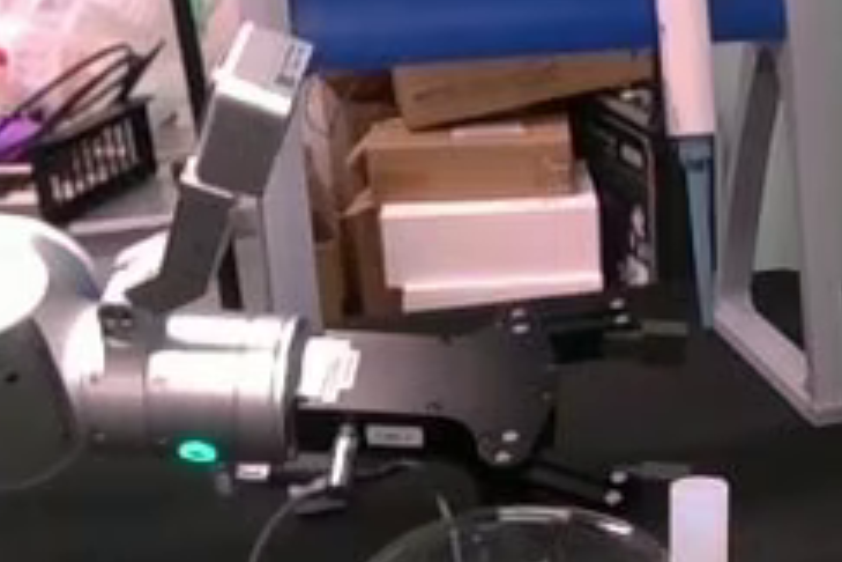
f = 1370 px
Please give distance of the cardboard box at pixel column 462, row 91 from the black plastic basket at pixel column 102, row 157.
~0.658 m
